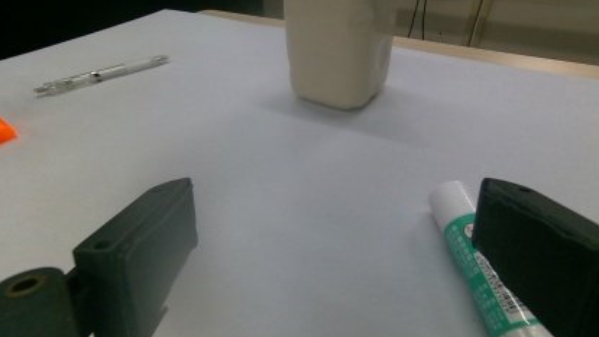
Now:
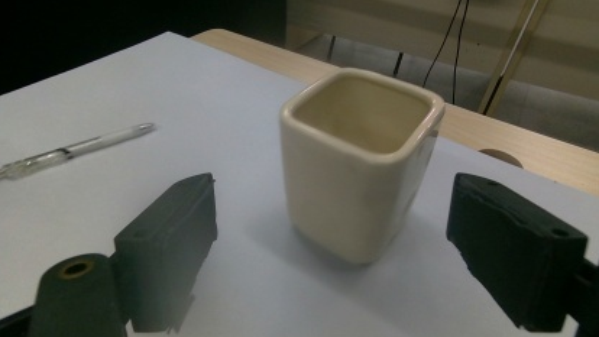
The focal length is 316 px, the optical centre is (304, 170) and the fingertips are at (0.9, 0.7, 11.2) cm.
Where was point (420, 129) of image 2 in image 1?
out of view
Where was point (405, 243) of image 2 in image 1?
[386, 102]
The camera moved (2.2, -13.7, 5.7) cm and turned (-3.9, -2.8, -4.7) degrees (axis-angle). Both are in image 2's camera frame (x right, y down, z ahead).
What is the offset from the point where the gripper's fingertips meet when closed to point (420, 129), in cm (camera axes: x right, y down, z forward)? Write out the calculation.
Match in image 1: out of view, so can't triangulate
Estimated depth ≈ 17.4 cm
Right of the camera = (x - centre x) · depth / focal length = (420 - 304) · 17.4 / 316 = 6.4 cm
Down from the camera = (y - centre y) · depth / focal length = (129 - 170) · 17.4 / 316 = -2.3 cm
From the fingertips = (right, down, depth) - fingertips = (6.4, -2.3, 17.4) - (0.9, 0.7, 11.2) = (5.5, -3.0, 6.2) cm
Would closing now pinch that exact spot? no
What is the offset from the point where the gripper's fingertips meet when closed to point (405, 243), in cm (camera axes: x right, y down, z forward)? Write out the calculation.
Match in image 1: (386, 102)
Lens distortion: small
With the camera's turn undone = (386, 102) rotated by (3.9, 2.8, 4.7) degrees = (411, 86)
Shift in y = 86 - 243 = -157 px
Pixels from centre = 86 - 170 = -84 px
Depth = (focal length · move down - pixels from centre · move ahead) / shift = (316 · (-13.7) - (-84) · 5.7) / (-157) = (-4329.2 - (-478.8)) / (-157) = -3850.4 / (-157) = 24.5 cm
Right of the camera = (x - centre x) · depth / focal length = (405 - 304) · 24.5 / 316 = 7.8 cm
Down from the camera = (y - centre y) · depth / focal length = (243 - 170) · 24.5 / 316 = 5.7 cm
From the fingertips = (right, down, depth) - fingertips = (7.8, 5.7, 24.5) - (0.9, 0.7, 11.2) = (6.9, 5.0, 13.3) cm
Would closing now pinch that exact spot? no
